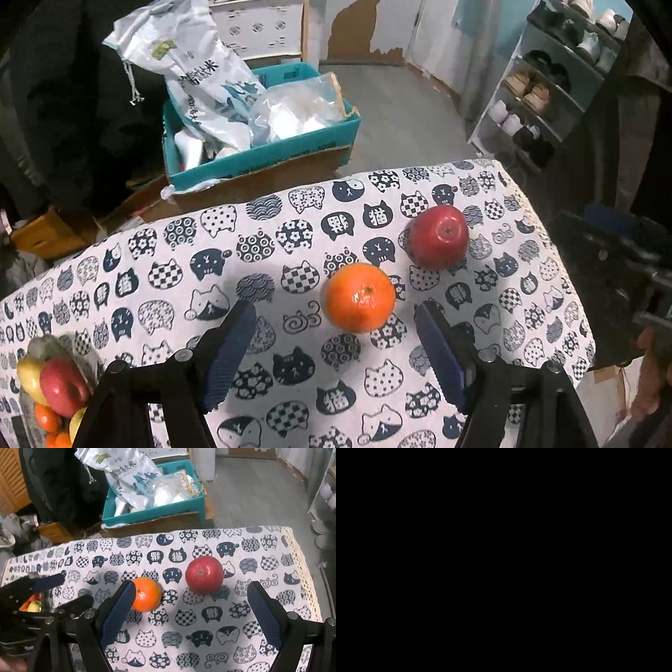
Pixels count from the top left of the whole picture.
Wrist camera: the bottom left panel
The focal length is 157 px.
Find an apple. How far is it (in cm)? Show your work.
Position in the image: (204, 575)
Edge pixels: (204, 555), (204, 594)
Apparent span = 594 - 555 = 39 px
Physical span ≈ 7.0 cm
Depth = focal length * physical span / apparent span = 157 * 7.0 / 39 = 28.2 cm
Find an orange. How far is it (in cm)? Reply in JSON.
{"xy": [146, 594], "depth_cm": 25.4}
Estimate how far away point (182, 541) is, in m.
0.343
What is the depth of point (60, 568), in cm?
32.9
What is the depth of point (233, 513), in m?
0.924
